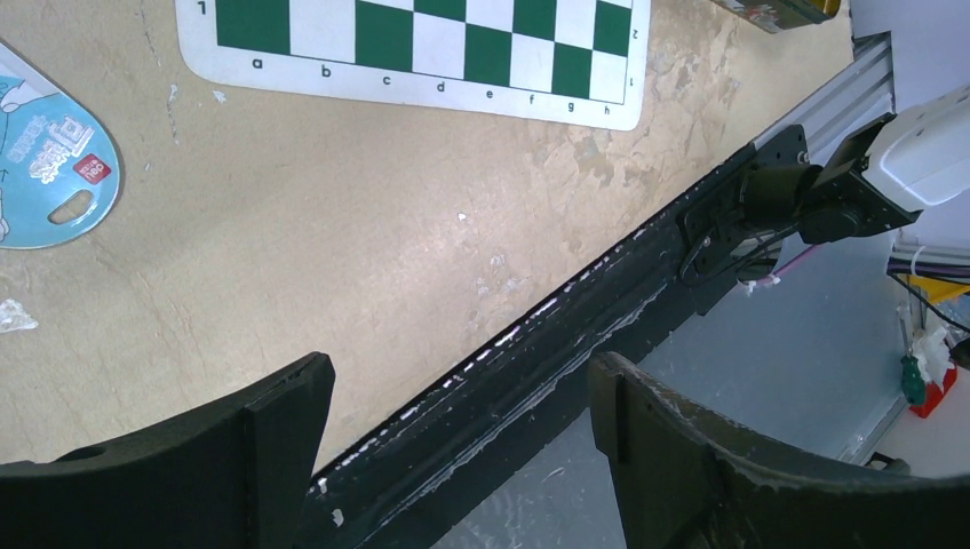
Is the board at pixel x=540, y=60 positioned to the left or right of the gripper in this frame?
Right.

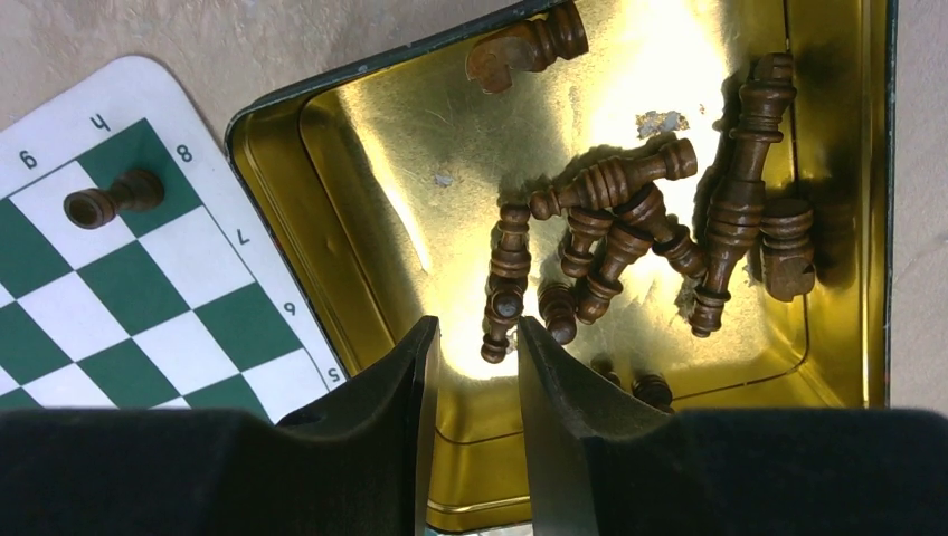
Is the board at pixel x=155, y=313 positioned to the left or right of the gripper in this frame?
Left.

